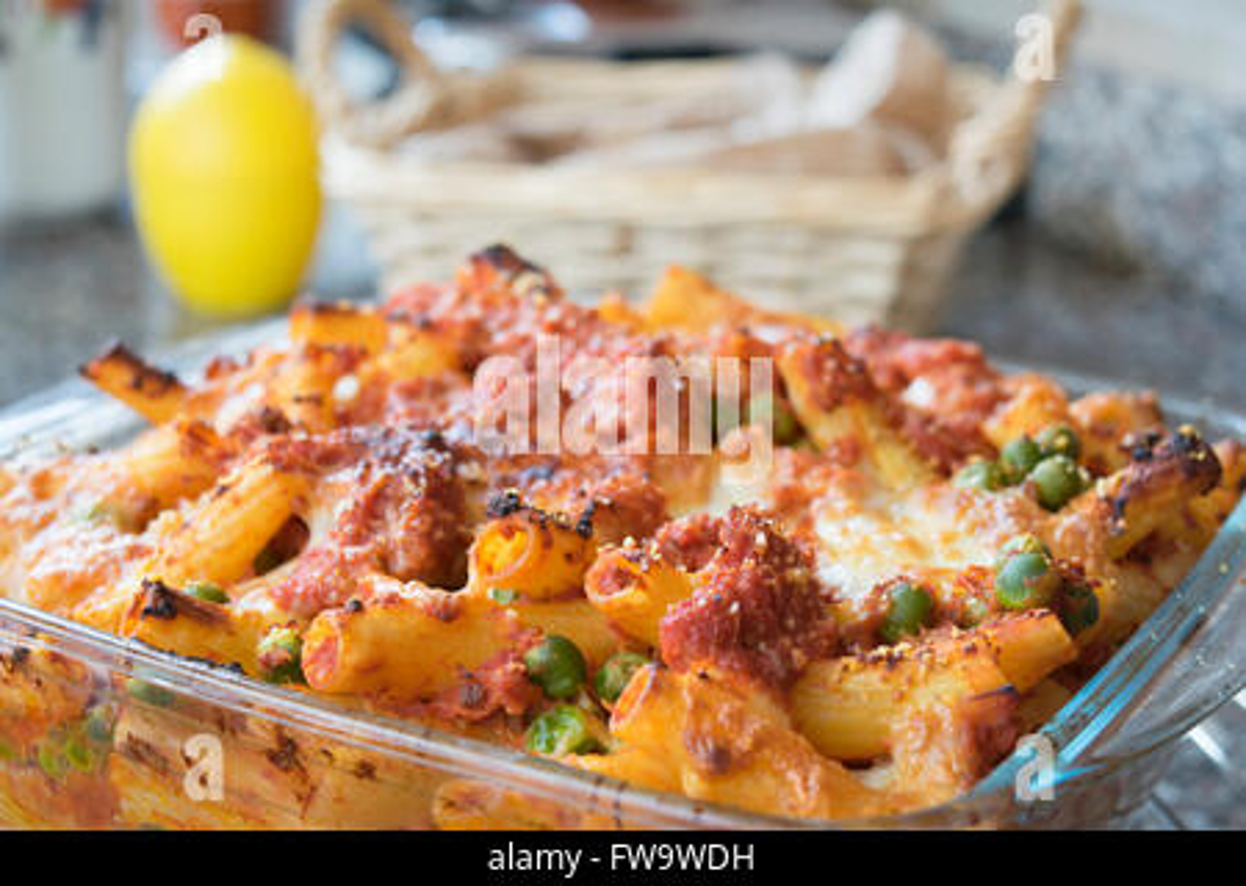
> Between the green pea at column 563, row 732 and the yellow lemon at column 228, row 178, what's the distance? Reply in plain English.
Straight line: 326 millimetres.
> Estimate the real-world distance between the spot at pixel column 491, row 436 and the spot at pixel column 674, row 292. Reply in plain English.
About 60 millimetres, straight-line.
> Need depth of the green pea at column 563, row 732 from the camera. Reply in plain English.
It's roughly 329 millimetres from the lens.
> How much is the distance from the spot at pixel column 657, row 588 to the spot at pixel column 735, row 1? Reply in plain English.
The distance is about 547 millimetres.
